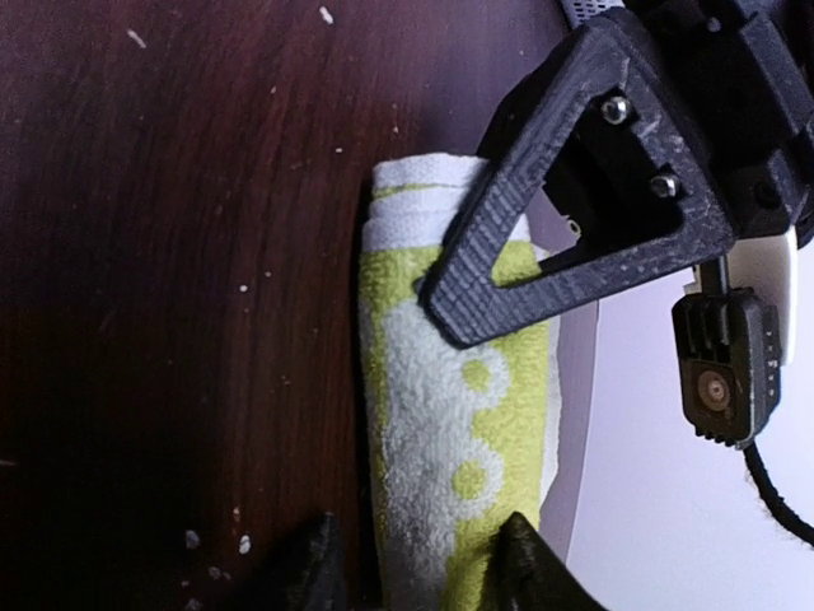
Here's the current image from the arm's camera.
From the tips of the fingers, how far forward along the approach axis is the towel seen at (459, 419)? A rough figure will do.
0.01 meters from the fingertips.
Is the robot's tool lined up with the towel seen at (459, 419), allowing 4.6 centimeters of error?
yes
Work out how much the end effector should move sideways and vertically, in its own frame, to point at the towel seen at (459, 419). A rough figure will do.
The gripper should go 0.01 meters to the right and 0.03 meters up.
